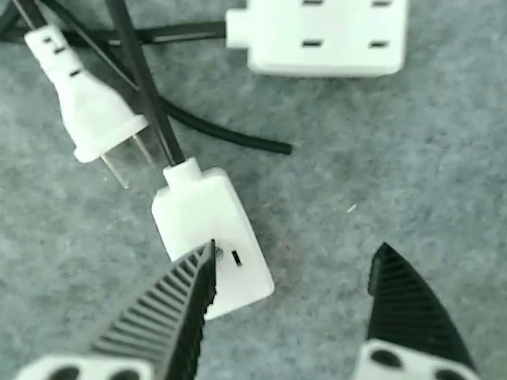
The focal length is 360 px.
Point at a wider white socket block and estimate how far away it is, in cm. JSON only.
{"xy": [317, 32], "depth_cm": 11.2}
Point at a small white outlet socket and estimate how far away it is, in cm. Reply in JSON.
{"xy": [207, 226], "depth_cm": 12.5}
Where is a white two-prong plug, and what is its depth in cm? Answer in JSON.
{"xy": [89, 111], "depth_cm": 11.2}
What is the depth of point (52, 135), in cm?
12.5
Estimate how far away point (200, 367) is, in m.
0.154
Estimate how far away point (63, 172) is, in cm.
12.9
